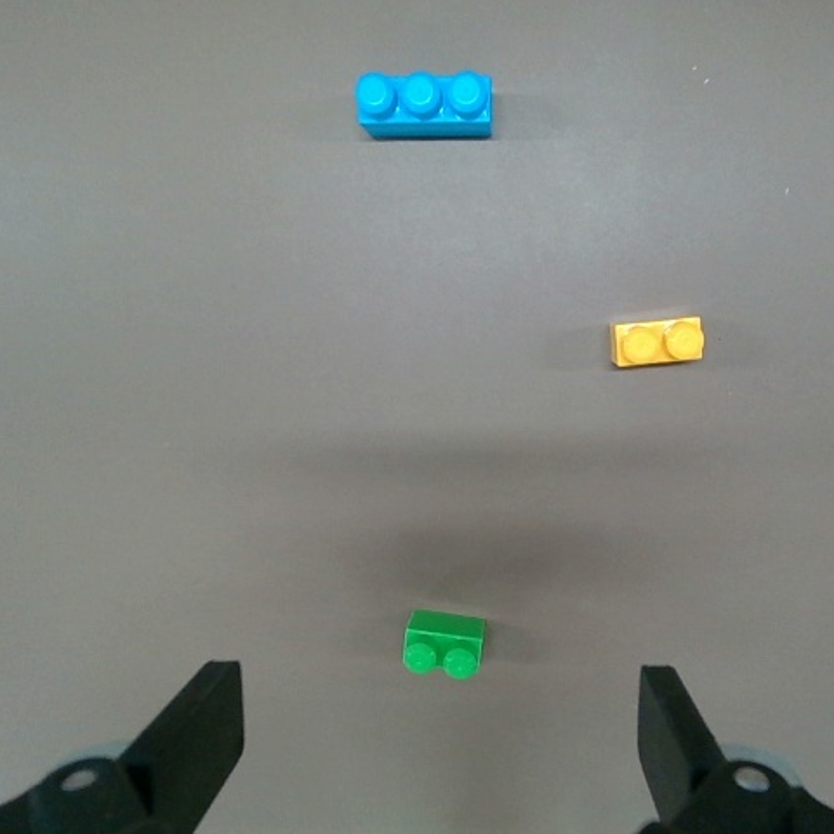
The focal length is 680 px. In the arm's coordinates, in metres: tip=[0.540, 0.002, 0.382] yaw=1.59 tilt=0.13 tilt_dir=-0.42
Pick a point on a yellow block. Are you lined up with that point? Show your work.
Yellow block: pixel (676, 339)
Spot straight below the gripper: (499, 404)
Offset right in the picture: about 0.129 m
Offset up in the picture: about 0.054 m
Picture right, in the arm's axes = (cos(yaw), sin(yaw)) = (cos(1.59), sin(1.59)) = (-0.019, 1.000)
Picture up, in the arm's axes = (-sin(yaw), cos(yaw)) = (-1.000, -0.019)
Move = offset right * picture right + offset up * picture up = 0.129 * (-0.019, 1.000) + 0.054 * (-1.000, -0.019) = (-0.056, 0.128) m
Target = tip + move = (0.540, 0.002) + (-0.056, 0.128) = (0.484, 0.130) m
Distance to move = sqrt((-0.056)^2 + 0.128^2) = 0.140 m
Lined up (within 0.02 m)? 0.140 >= 0.02, so no
